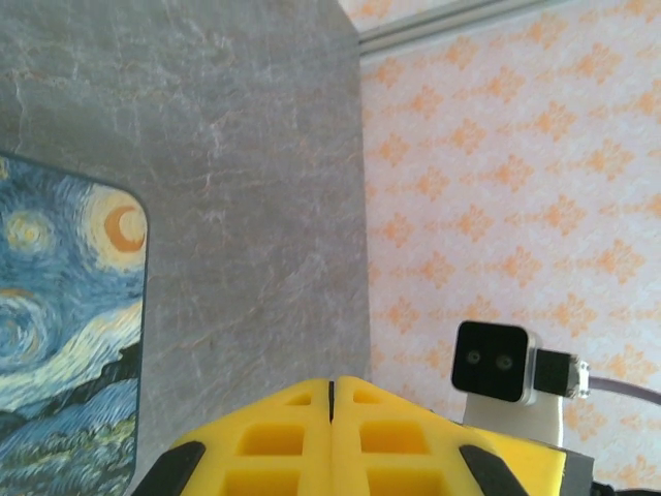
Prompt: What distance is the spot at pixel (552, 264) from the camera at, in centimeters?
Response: Looks like 58.7 cm.

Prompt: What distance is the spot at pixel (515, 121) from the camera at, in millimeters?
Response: Close to 622 mm.

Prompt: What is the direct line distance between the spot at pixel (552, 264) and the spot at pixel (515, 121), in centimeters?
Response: It comes to 22.4 cm.

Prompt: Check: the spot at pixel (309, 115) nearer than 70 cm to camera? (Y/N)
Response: Y

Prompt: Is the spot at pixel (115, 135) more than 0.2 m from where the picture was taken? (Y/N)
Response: Y

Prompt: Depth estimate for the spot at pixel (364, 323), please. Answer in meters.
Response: I'd say 0.608 m.

